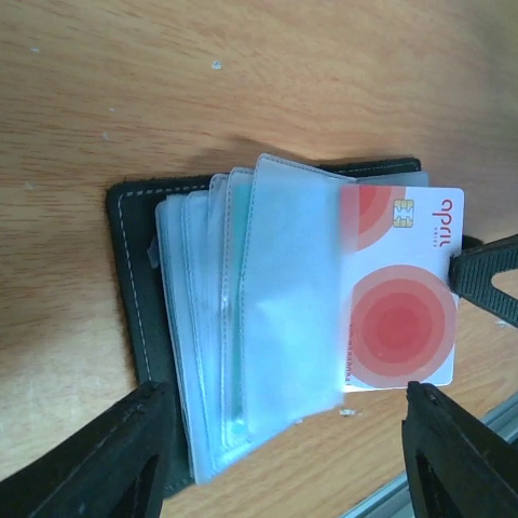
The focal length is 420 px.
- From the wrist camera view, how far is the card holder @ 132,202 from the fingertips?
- 7.0cm.
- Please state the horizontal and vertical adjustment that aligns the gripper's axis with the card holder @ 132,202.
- Left by 4.5cm, then up by 3.3cm.
